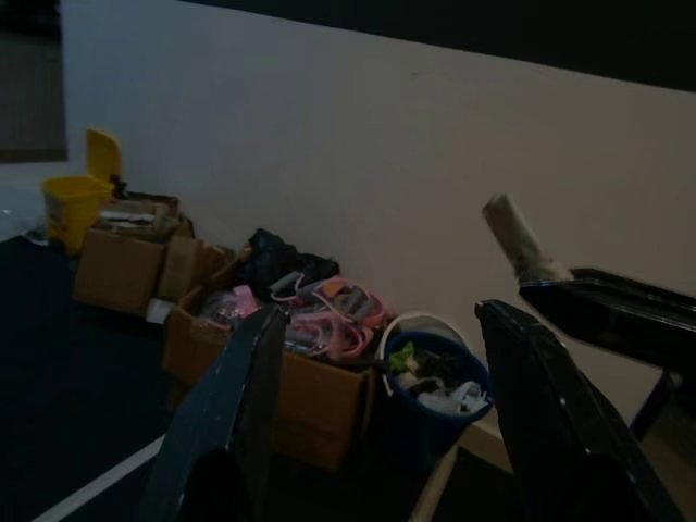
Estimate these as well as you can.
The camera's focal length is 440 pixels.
Distance from camera to the surface at [617, 177] minus distance to the surface at [228, 353]: what is it (mm)?
Around 801 millimeters deeper.
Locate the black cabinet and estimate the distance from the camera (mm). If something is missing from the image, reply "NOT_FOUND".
NOT_FOUND
Give me the range from the camera to the surface at [508, 325]. [mm]
It's 95 millimeters away.
